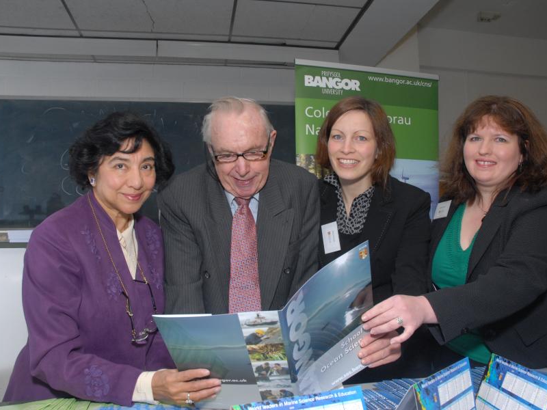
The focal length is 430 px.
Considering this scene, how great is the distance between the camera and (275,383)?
1015 mm

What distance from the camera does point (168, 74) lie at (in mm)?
4791

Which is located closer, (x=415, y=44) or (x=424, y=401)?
(x=424, y=401)

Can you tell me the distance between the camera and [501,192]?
152cm

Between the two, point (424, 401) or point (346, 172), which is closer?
point (424, 401)

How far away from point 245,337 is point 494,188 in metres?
1.14

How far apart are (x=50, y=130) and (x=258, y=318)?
4.35 metres

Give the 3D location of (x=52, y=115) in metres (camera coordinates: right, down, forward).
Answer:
(-2.29, -0.93, 4.53)

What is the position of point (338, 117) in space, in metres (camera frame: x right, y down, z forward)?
(0.27, -0.36, 1.81)

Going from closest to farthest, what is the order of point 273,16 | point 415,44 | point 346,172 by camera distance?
point 346,172 < point 273,16 < point 415,44

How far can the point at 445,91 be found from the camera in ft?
18.3

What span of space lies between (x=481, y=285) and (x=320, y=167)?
38.1 inches

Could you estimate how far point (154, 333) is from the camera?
1.46 m

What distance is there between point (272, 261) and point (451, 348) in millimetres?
761

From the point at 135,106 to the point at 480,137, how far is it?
394cm

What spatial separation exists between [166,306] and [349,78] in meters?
2.57

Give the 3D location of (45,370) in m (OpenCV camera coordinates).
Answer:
(-0.60, 0.43, 1.15)

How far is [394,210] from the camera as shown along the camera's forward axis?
165 cm

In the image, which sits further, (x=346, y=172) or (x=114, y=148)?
(x=346, y=172)

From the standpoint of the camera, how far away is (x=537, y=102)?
19.5 feet

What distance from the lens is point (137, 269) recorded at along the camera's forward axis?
1.49 meters

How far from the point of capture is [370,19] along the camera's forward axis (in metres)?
3.89

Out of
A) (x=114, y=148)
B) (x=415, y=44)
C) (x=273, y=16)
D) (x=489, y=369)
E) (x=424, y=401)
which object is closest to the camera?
(x=424, y=401)
